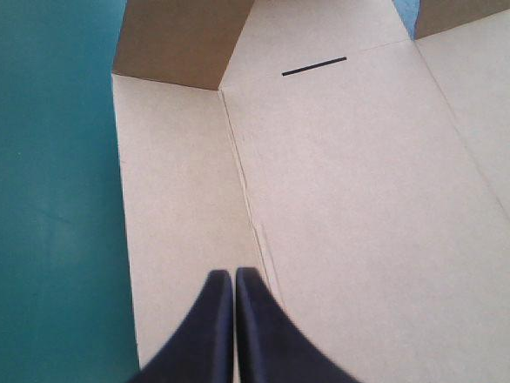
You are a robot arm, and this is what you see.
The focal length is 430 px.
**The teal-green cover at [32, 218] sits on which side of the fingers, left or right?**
Left.

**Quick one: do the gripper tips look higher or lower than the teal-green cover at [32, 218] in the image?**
Lower.

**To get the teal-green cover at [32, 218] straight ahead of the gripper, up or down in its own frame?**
Down.

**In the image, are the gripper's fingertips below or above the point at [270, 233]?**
Below.

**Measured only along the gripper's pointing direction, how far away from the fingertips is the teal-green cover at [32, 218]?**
~0.239 meters.

